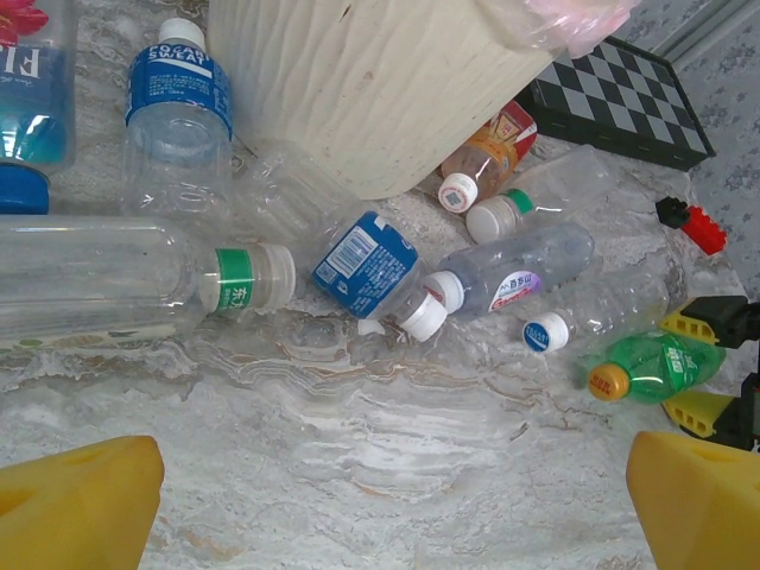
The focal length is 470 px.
### From the camera's view, which way should the orange cap at (608,379) not be slid if it is meant to get closer to the blue-white cap at (25,187) sideways: right or left?
right

### Suppose the orange cap at (608,379) got nudged directly away from the blue-white cap at (25,187). Would it move to the right or left in the image?
right

### Leaving out the nearer of the orange cap at (608,379) and the blue-white cap at (25,187) to the camera, is the orange cap at (608,379) the one left?
yes

